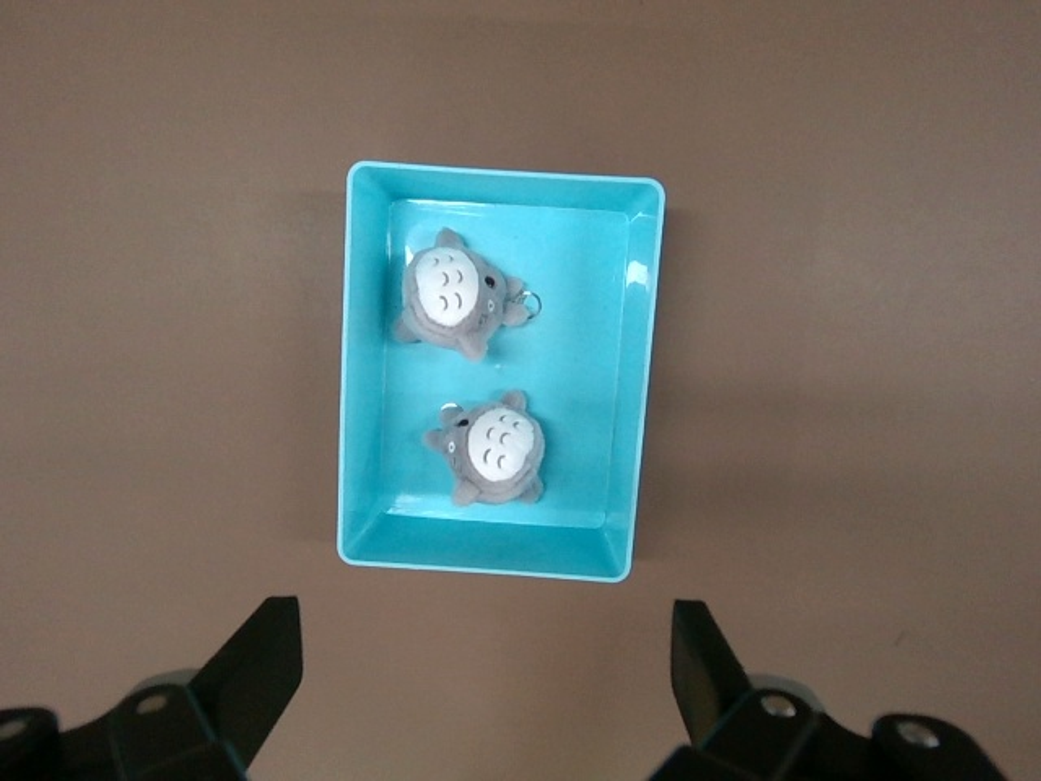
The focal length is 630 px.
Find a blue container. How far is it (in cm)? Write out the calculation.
Position in the image: (640, 360)
Edge pixels: (483, 573), (507, 172)
Apparent size = √((507 - 483)² + (573 - 172)²) = 402 px
True size ≈ 32.4 cm
Distance = focal length · true size / apparent size = 630 · 32.4 / 402 = 50.8 cm
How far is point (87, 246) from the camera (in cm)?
58.1
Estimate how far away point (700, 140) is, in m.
0.564
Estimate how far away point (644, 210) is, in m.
0.521
